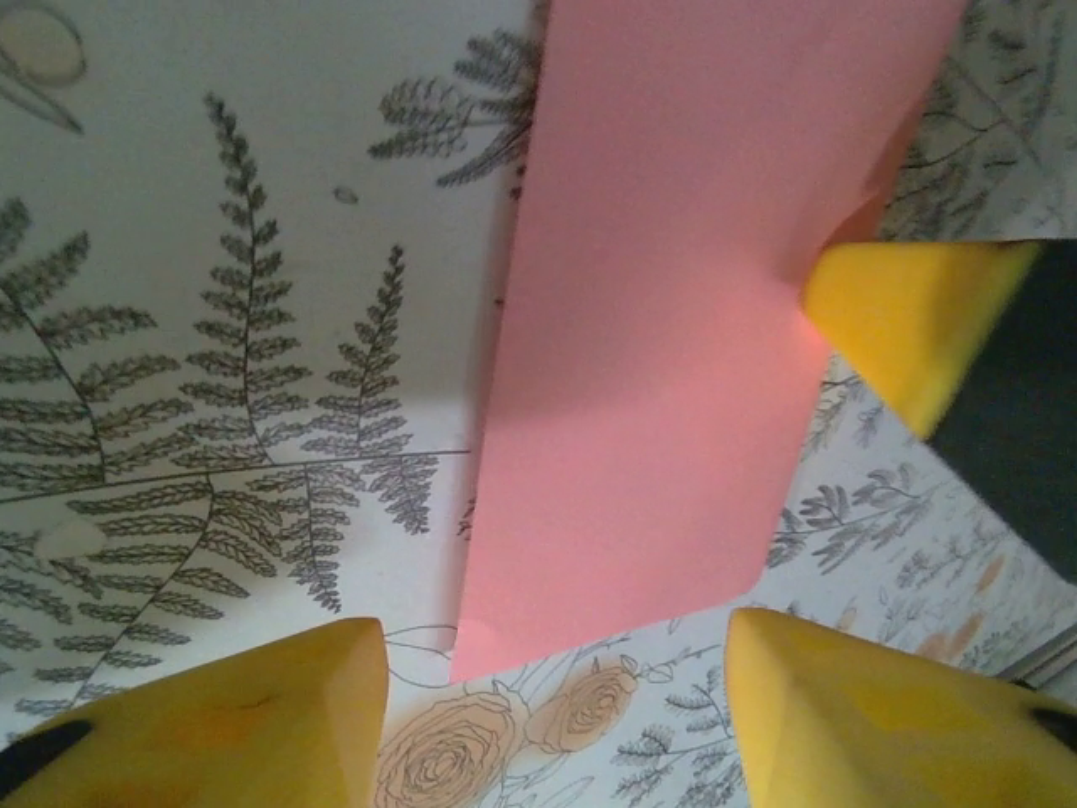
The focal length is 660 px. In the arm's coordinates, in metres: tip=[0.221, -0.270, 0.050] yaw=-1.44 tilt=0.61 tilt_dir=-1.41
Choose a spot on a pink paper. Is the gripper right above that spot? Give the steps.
Pink paper: pixel (712, 135)
Going straight down, the gripper lands at: (450, 534)
Offset right in the image: about 0.056 m
Offset up in the image: about 0.065 m
Image right, in the arm's axes = (cos(yaw), sin(yaw)) = (cos(-1.44), sin(-1.44)) = (0.130, -0.991)
Image up, in the arm's axes = (-sin(yaw), cos(yaw)) = (0.991, 0.130)
Move = offset right * image right + offset up * image up = 0.056 * (0.130, -0.991) + 0.065 * (0.991, 0.130) = (0.072, -0.047) m
Goal = tip + move = (0.221, -0.270) + (0.072, -0.047) = (0.293, -0.317) m
Distance to move = sqrt(0.072^2 + (-0.047)^2) = 0.086 m
Lined up (within 0.02 m)? 0.086 >= 0.02, so no
